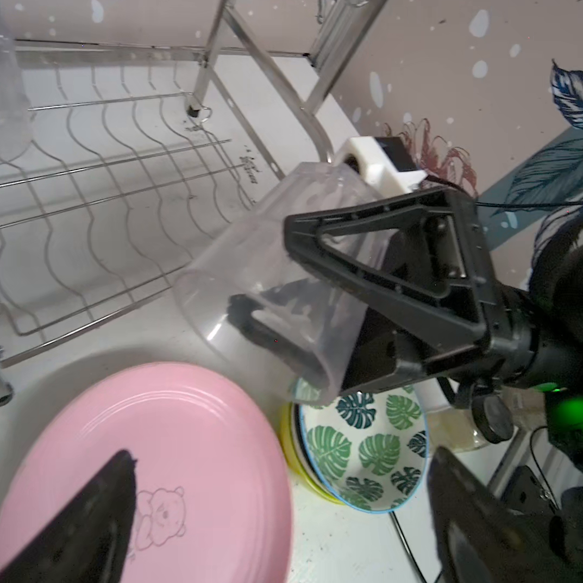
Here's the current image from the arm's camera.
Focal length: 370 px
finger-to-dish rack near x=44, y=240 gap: 34.0cm.
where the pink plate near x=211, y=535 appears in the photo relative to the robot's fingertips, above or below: Below.
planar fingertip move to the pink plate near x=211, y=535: 5.0cm left, 21.7cm down.
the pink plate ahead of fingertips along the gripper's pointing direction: 9.9cm.
